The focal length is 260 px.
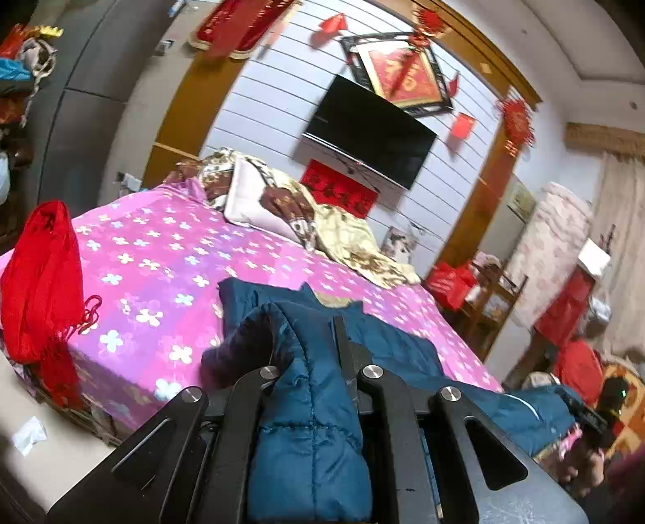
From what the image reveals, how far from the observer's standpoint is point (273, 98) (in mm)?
1256

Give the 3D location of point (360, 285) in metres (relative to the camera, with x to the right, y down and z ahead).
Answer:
(0.155, 0.096, 1.031)

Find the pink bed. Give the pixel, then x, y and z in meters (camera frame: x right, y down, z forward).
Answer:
(156, 257), at (-0.381, -0.011, 0.499)

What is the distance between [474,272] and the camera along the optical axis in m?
1.58

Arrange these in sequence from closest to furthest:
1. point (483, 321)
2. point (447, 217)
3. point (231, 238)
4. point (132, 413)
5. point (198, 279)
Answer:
point (132, 413), point (198, 279), point (231, 238), point (483, 321), point (447, 217)

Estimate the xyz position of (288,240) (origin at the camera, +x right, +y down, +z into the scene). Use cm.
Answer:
(-15.1, -9.4, 112.4)

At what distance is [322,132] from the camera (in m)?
1.28

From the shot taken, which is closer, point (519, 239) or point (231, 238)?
point (231, 238)

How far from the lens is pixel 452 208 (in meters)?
1.67

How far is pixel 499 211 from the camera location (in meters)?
1.74

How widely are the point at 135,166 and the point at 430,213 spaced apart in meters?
2.02

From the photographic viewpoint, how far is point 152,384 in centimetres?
24.8

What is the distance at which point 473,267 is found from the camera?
1.60 meters

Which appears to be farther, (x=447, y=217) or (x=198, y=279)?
(x=447, y=217)

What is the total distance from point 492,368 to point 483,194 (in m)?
1.40

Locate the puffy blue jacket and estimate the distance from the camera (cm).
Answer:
(313, 427), 6.0 cm

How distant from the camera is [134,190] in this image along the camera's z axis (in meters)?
1.29

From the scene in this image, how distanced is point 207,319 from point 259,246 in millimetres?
488

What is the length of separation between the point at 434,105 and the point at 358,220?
0.98 meters
